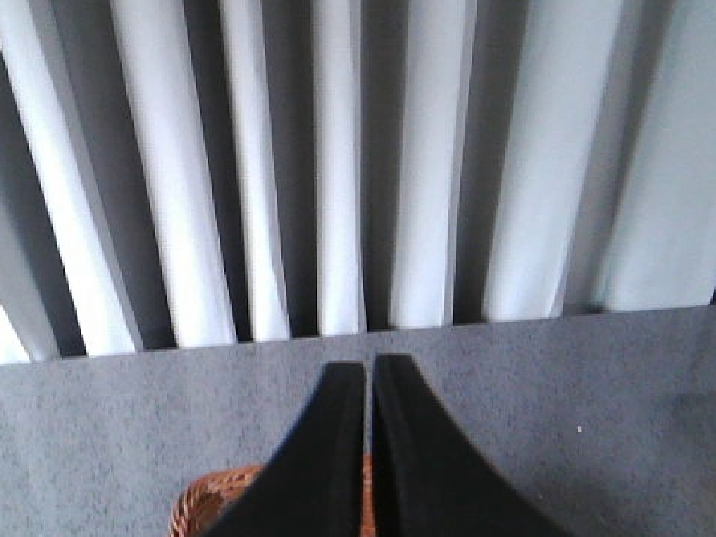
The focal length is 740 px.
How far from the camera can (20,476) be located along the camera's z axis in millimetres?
662

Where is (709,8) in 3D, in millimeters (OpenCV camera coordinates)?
(299, -221, 609)

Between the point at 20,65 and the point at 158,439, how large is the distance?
1.121ft

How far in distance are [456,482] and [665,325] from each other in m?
0.790

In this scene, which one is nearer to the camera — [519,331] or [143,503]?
[143,503]

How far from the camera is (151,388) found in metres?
0.739

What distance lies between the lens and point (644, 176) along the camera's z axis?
0.725 metres

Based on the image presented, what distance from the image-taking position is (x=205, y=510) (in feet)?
1.859

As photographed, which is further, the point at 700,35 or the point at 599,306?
the point at 599,306

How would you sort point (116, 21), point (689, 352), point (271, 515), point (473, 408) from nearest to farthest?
point (271, 515) → point (116, 21) → point (473, 408) → point (689, 352)

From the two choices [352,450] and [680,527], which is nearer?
[352,450]

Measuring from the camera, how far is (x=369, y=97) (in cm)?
64.9

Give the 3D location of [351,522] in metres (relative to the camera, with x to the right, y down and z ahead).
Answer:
(-0.001, 0.026, 0.080)

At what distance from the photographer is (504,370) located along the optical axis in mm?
750

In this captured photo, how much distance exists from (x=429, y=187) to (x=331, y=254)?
0.120 m

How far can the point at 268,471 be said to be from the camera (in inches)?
3.19

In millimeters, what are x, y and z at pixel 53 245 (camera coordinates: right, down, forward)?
(-296, -23, 733)

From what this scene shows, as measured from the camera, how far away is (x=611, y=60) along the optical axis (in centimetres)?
60.9

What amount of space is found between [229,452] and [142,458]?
0.249 ft

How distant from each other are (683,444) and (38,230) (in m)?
0.628

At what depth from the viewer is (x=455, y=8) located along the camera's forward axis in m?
0.569

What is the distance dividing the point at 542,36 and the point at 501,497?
0.589m

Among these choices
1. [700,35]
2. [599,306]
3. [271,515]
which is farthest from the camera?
[599,306]
